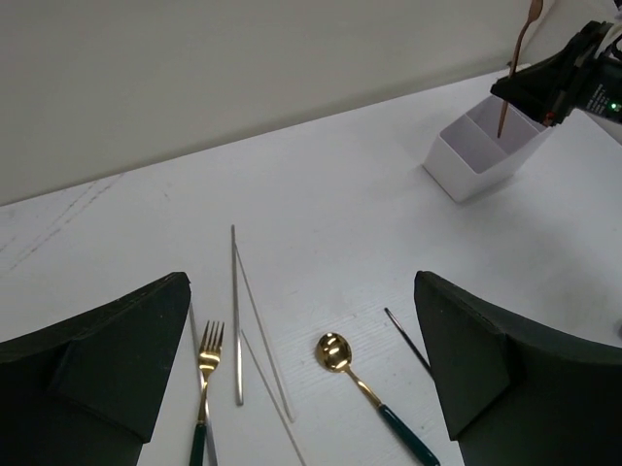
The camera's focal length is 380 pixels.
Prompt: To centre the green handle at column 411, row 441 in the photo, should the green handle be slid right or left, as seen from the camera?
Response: left

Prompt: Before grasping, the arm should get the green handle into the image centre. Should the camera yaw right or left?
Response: right

